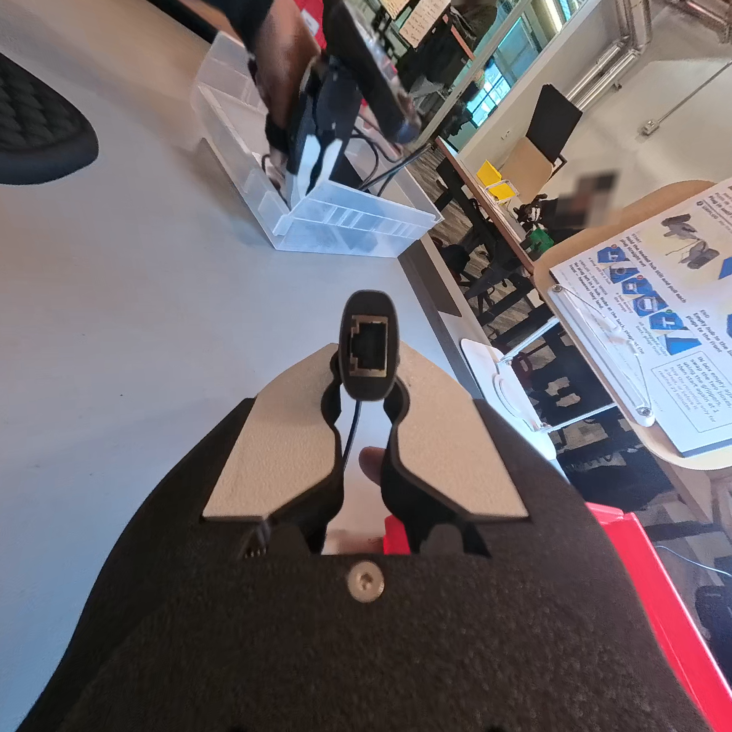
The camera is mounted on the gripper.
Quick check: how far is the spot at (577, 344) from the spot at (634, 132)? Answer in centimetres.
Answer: 513 cm
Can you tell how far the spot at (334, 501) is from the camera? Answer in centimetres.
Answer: 7 cm
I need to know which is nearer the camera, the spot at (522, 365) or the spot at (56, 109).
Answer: the spot at (56, 109)
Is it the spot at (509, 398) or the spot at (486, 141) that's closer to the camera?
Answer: the spot at (509, 398)
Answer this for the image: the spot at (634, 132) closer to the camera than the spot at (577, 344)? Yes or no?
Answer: no
